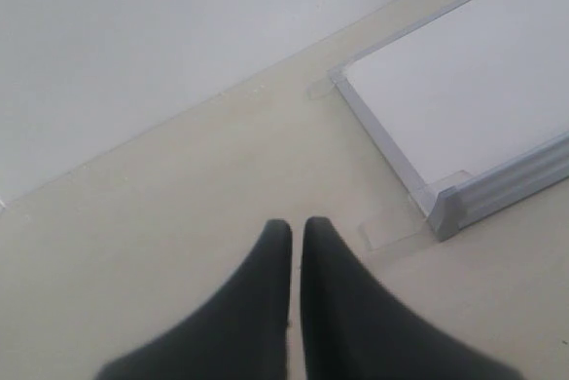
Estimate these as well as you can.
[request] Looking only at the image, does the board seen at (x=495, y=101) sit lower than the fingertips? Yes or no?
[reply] No
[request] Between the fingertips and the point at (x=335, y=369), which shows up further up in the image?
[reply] The fingertips
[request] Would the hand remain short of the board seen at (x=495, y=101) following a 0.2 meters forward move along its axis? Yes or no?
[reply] Yes
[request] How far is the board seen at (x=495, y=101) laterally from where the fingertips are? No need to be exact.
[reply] Right 6 inches
